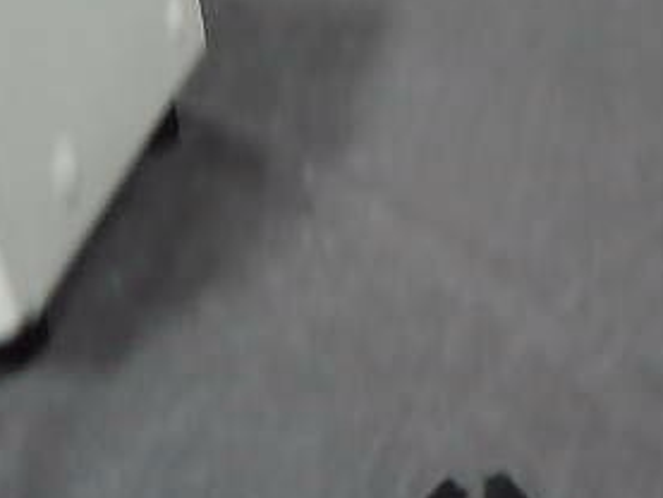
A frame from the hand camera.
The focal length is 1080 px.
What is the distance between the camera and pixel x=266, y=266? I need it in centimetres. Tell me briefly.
Looking through the camera, pixel x=266, y=266 is about 37.8 centimetres away.

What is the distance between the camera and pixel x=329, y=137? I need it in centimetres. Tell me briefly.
Looking through the camera, pixel x=329, y=137 is about 45.7 centimetres away.

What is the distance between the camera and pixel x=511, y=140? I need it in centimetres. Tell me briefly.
Looking through the camera, pixel x=511, y=140 is about 44.3 centimetres away.

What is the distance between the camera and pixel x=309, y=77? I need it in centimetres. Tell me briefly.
Looking through the camera, pixel x=309, y=77 is about 50.7 centimetres away.

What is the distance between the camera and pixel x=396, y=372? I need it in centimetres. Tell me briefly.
Looking through the camera, pixel x=396, y=372 is about 32.5 centimetres away.

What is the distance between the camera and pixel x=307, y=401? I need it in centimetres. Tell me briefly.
Looking through the camera, pixel x=307, y=401 is about 31.8 centimetres away.

